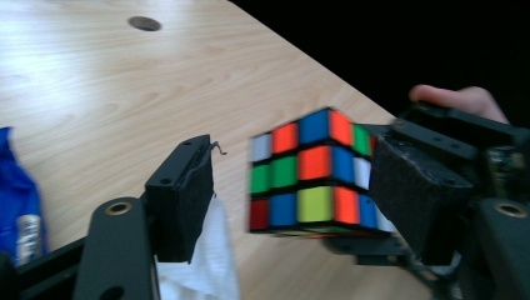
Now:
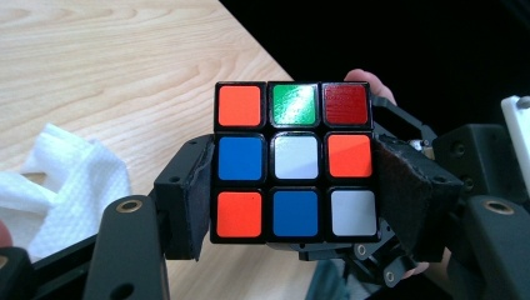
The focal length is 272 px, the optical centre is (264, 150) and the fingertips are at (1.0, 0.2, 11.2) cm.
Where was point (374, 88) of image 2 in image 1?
[441, 100]
